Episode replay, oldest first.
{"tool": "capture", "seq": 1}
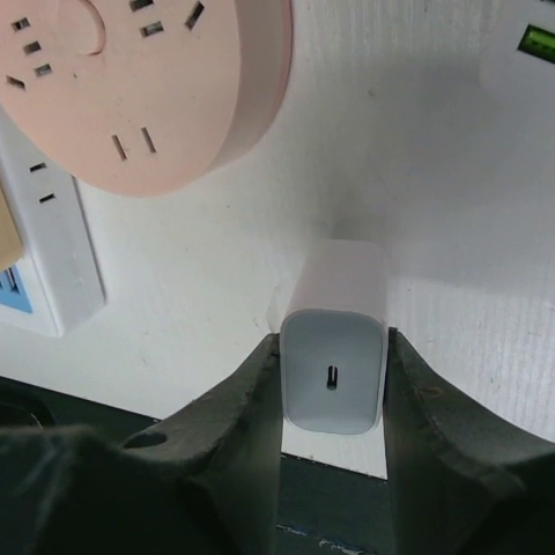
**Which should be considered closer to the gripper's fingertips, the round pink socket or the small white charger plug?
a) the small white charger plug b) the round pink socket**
a)

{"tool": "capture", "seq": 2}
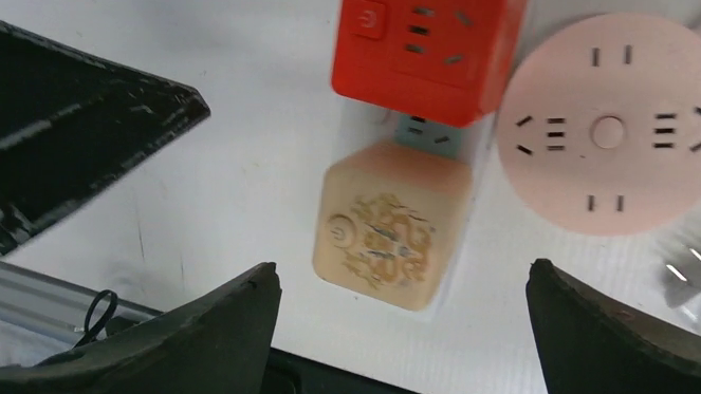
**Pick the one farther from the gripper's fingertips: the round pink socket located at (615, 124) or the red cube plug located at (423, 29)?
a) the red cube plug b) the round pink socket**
b)

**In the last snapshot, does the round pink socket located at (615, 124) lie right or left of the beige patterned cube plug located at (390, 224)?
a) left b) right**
b)

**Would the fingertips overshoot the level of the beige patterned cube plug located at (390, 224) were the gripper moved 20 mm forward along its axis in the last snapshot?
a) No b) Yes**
a)

